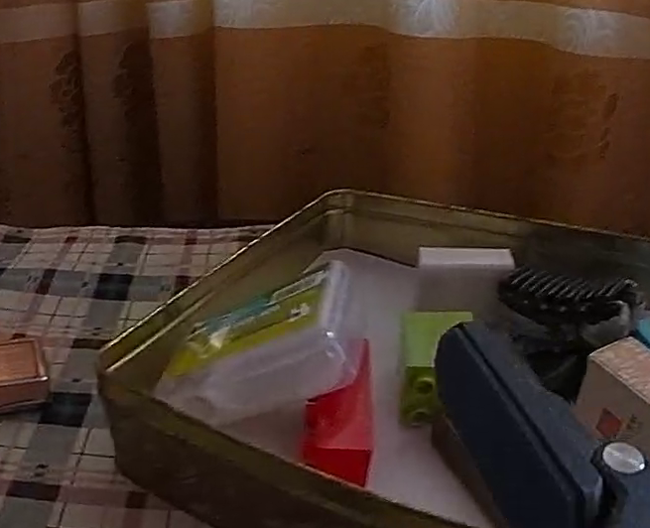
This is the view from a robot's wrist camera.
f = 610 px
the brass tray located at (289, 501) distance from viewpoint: 18 cm
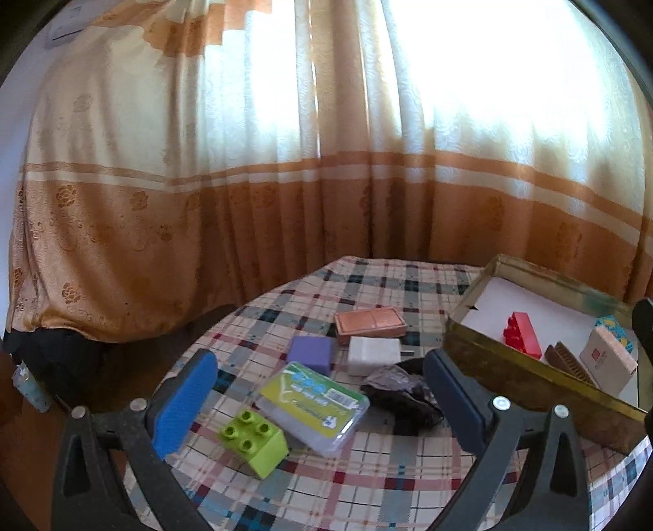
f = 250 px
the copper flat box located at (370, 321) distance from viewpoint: 26 cm
